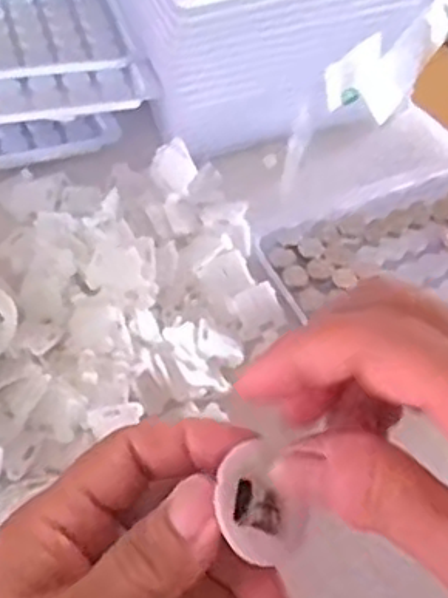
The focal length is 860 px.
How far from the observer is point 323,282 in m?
0.368

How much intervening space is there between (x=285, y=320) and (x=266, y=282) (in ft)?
0.060

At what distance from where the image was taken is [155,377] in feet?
1.088

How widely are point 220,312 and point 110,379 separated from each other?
5.8 cm

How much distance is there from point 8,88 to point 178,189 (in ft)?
0.284

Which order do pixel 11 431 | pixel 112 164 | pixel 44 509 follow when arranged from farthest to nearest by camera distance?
pixel 112 164
pixel 11 431
pixel 44 509

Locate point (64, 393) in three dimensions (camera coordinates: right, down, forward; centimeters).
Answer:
(-6.0, 3.5, 32.2)

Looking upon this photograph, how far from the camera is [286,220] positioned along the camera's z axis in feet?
1.264

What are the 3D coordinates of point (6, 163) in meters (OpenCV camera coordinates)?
(-0.099, -0.062, 0.392)

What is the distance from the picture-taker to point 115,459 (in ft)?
0.841

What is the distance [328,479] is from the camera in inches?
8.87

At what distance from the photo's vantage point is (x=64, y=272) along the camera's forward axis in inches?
13.99

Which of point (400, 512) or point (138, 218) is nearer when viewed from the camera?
point (400, 512)

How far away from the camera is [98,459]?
25.5 cm

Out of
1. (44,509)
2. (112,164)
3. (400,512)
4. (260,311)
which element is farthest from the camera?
(112,164)

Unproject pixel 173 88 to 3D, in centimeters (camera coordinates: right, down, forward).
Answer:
(-2.2, -9.2, 37.5)

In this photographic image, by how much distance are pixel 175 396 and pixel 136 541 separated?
101mm

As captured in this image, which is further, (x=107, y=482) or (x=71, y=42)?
(x=71, y=42)

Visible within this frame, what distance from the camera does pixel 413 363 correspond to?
0.216 m

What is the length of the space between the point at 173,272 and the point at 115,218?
34 mm

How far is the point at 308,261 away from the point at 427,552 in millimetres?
177

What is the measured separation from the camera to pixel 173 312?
14.19 inches

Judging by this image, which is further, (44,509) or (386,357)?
(44,509)
